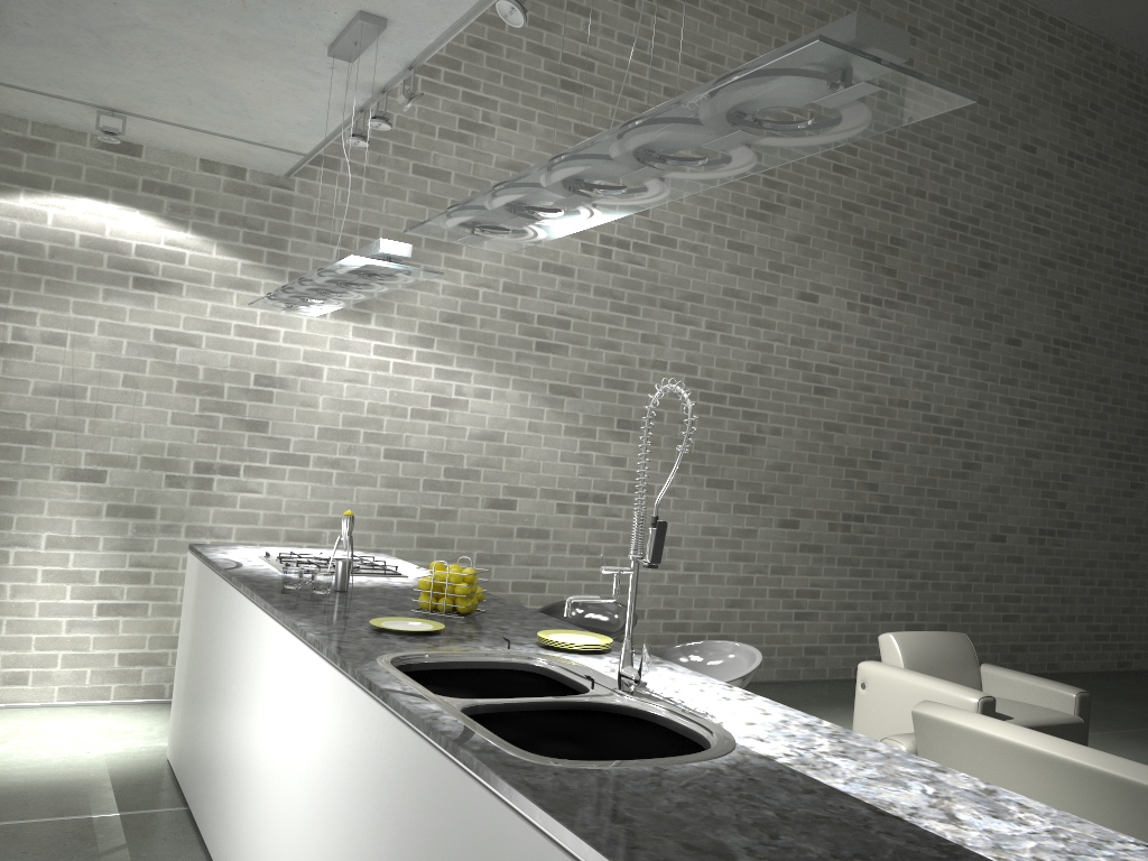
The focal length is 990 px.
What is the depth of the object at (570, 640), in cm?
284.0
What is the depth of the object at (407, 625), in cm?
287.6
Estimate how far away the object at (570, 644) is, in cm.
284.0
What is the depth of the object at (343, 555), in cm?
351.9
